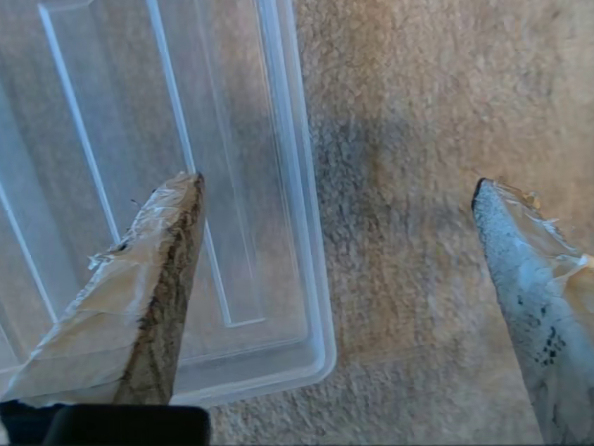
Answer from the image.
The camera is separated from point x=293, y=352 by 211 millimetres.
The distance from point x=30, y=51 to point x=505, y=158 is 186 millimetres.
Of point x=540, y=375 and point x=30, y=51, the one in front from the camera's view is point x=540, y=375.
